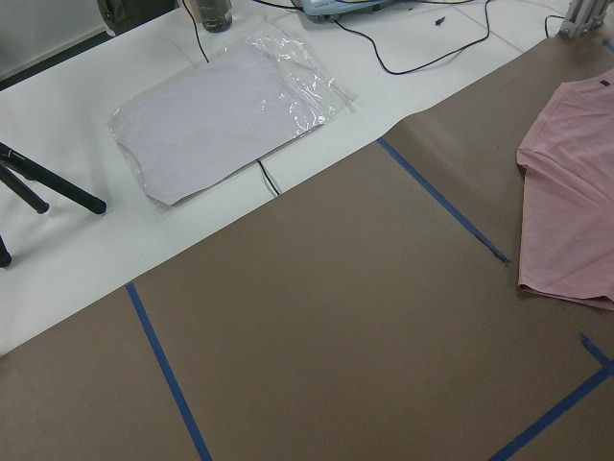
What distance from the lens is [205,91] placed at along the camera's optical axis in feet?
2.959

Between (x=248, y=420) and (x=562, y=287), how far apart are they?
0.385 metres

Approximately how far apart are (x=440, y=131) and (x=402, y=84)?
245 millimetres

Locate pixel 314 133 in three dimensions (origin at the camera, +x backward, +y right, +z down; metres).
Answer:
(-0.820, 0.012, -0.184)

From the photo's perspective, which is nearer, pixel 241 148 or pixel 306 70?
pixel 241 148

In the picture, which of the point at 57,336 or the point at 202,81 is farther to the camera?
the point at 202,81

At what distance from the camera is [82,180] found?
0.825 meters

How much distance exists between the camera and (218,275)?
22.72 inches

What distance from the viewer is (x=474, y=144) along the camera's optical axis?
63.5 centimetres

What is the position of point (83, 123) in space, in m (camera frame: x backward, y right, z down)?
(-0.902, -0.452, -0.222)

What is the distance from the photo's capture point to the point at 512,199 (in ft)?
1.910

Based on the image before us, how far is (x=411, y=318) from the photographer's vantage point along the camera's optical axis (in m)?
0.518

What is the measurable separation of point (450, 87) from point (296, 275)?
0.511 m

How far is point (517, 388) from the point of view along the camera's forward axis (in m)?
0.467

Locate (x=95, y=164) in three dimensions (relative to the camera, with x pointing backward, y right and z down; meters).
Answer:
(-0.841, -0.399, -0.129)

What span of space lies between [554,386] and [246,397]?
0.328 meters

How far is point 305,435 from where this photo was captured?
468mm

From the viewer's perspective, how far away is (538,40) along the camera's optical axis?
0.877 m

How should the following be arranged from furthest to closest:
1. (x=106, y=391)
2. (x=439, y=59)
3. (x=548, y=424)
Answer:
(x=439, y=59)
(x=106, y=391)
(x=548, y=424)

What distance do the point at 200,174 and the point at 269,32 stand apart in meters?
0.406

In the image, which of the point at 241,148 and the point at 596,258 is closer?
the point at 596,258

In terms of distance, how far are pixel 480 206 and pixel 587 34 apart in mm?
392

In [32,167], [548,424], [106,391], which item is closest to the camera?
[548,424]
